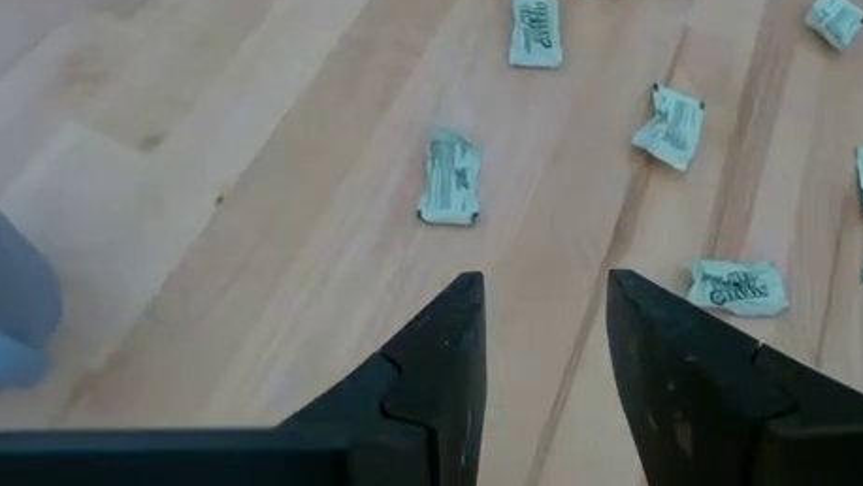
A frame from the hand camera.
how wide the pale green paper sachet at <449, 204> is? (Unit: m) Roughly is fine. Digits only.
0.03
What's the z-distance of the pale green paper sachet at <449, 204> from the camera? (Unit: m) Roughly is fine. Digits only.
0.31
